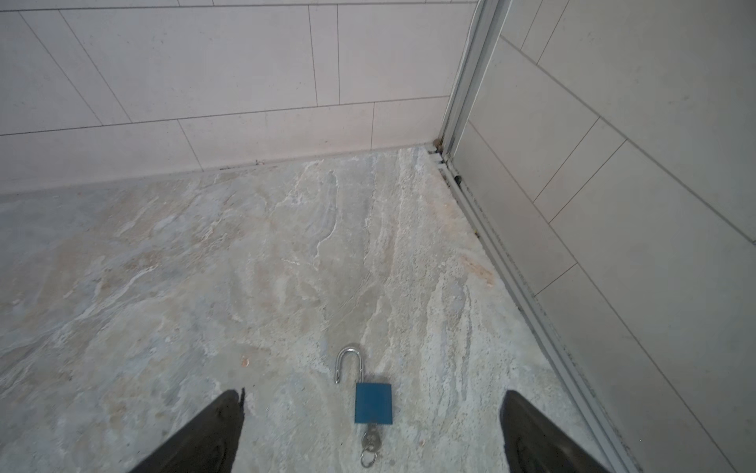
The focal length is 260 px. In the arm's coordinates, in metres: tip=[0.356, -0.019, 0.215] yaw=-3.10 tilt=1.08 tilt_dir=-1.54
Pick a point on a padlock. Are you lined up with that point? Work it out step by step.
Padlock: at (374, 409)
Where the gripper would land if lowered straight down: (358, 437)
Gap right in the image ≈ 0.016 m
Gap up in the image ≈ 0.021 m
Image right, in the arm's axes = (cos(yaw), sin(yaw)) = (cos(-3.10), sin(-3.10)) = (-0.999, -0.042)
Image up, in the arm's axes = (-sin(yaw), cos(yaw)) = (0.042, -0.999)
Move = gap right · image right + gap up · image up = 0.016 · (-0.999, -0.042) + 0.021 · (0.042, -0.999) = (-0.015, -0.022) m
Target = tip + move = (0.356, -0.019) + (-0.015, -0.022) = (0.341, -0.041) m
Length of the move = √((-0.015)² + (-0.022)²) = 0.027 m
Lined up (within 0.02 m)? 0.027 ≥ 0.02, so no
